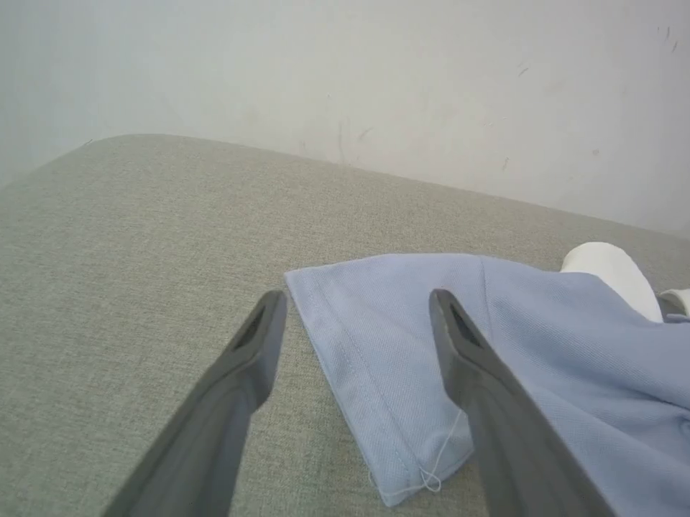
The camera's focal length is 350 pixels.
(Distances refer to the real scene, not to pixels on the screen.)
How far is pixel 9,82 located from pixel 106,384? approx 0.713 m
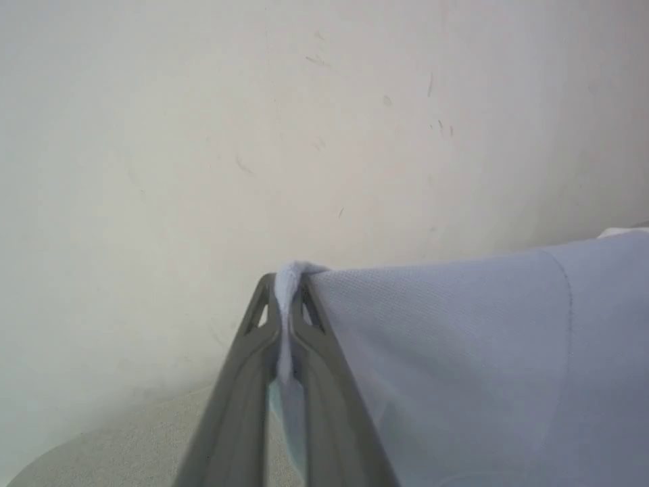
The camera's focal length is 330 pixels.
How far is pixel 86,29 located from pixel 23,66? approx 0.076 m
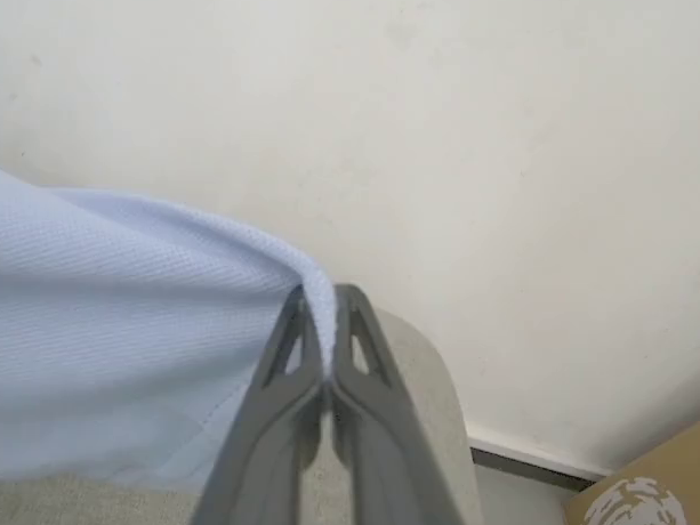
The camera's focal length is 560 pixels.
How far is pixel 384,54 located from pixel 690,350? approx 0.563 m
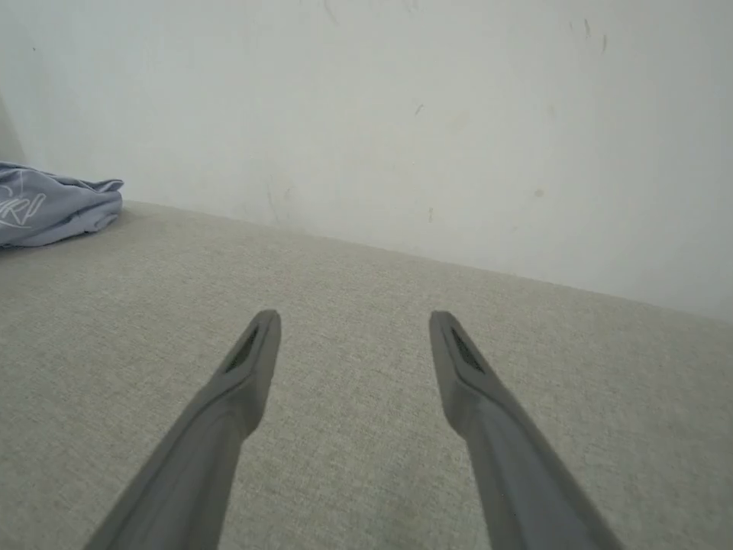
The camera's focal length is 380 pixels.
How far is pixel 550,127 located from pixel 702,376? approx 0.282 m
